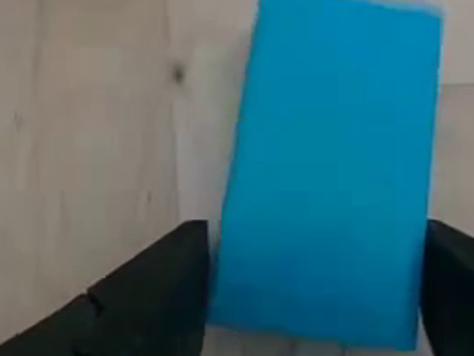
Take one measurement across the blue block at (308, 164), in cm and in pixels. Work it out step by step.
Real size ≈ 3.3 cm
Edge pixels: (232, 153), (430, 182)
Apparent size = √((430 − 232)² + (182 − 153)²) = 200 px
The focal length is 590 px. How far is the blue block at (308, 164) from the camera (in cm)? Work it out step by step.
Depth = focal length × real size / apparent size = 590 × 3.3 / 200 = 9.7 cm
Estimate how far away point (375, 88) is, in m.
0.101
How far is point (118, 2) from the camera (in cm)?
12.5
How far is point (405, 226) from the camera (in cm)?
9.6
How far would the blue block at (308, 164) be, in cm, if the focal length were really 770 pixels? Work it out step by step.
Depth = focal length × real size / apparent size = 770 × 3.3 / 200 = 12.7 cm
